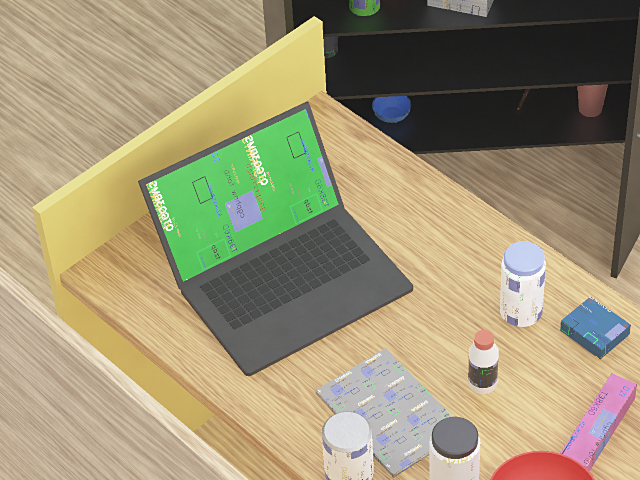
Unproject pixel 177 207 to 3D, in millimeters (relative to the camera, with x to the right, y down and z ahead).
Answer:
(-232, -53, 3049)

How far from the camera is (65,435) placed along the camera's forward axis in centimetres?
284.7

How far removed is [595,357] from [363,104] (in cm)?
146.4

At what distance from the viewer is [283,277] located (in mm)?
3086

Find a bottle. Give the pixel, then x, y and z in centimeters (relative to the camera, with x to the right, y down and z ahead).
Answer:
(483, 363), at (25.0, 18.9, 286.7)

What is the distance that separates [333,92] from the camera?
406.5 cm

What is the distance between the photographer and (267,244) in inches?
123.41

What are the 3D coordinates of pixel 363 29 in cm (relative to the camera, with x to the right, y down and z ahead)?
(9.1, -44.0, 392.4)

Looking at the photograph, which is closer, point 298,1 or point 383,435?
point 383,435

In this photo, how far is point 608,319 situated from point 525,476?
33.0 centimetres

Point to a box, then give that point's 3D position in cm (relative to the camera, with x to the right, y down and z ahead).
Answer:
(595, 327), at (43.6, 13.8, 296.9)

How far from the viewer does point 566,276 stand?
10.096 ft

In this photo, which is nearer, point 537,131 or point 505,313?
point 505,313

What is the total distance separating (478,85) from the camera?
4060 millimetres

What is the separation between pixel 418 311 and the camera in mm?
3041

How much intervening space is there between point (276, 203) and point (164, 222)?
7.90 inches

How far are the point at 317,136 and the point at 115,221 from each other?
37.0 cm

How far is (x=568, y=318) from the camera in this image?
298.3cm

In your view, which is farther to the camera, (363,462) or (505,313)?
(505,313)
